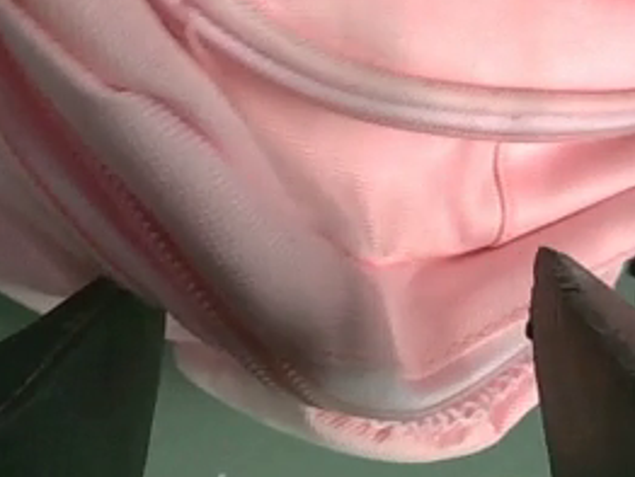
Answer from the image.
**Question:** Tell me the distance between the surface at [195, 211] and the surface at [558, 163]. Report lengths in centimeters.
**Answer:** 7.9 cm.

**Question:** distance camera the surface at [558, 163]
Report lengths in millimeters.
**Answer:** 173 mm.

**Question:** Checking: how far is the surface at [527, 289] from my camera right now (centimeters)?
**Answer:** 17.3 cm.

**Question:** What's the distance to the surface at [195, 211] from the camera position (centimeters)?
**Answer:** 12.4 cm.

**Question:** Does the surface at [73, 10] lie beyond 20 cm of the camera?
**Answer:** No.

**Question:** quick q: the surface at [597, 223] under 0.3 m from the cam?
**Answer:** Yes.

